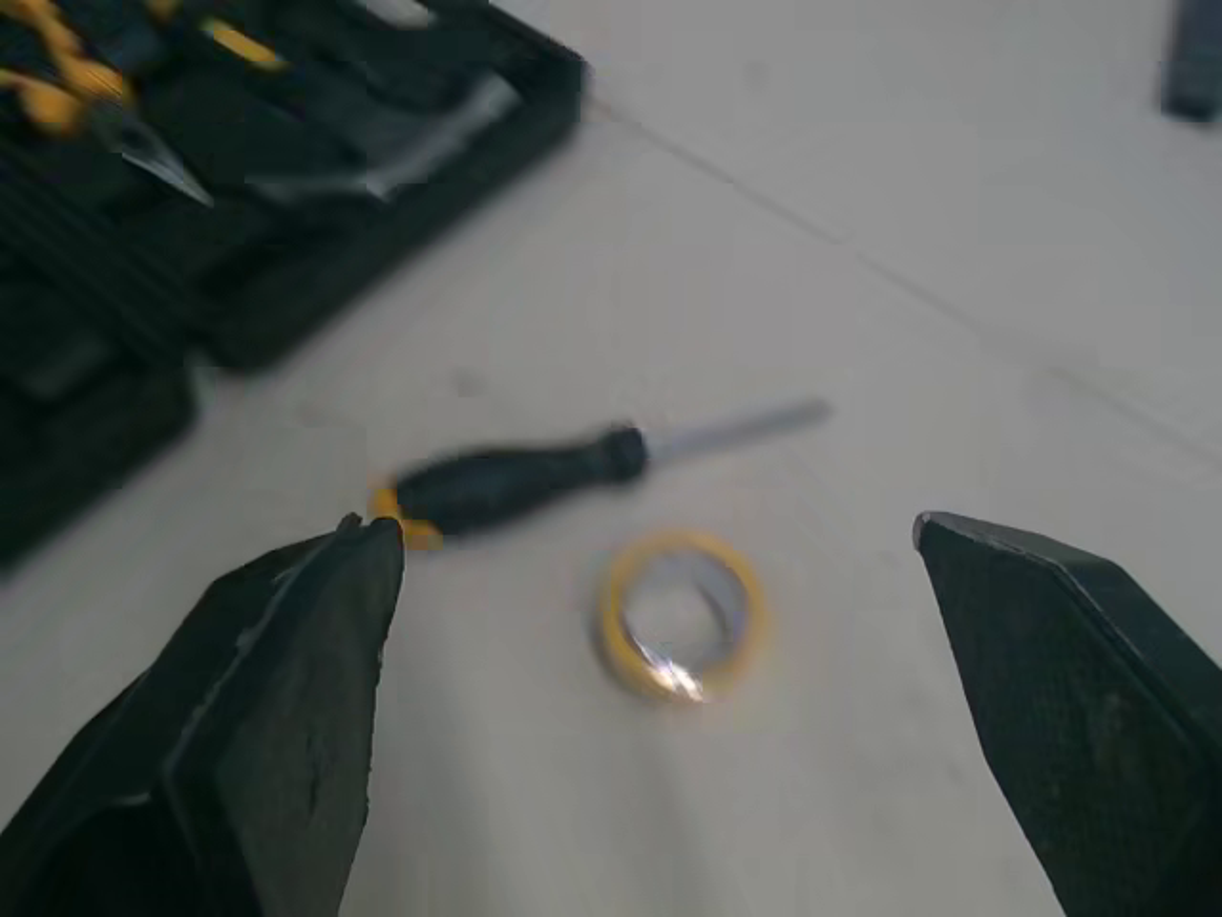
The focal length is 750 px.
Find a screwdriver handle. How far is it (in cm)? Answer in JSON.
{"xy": [472, 491], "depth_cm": 21.7}
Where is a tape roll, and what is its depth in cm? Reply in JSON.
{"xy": [718, 572], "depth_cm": 22.4}
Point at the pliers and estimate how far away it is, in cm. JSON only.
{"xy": [90, 94], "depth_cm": 27.9}
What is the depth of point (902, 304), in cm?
28.7
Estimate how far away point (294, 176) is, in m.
0.267
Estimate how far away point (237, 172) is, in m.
0.265
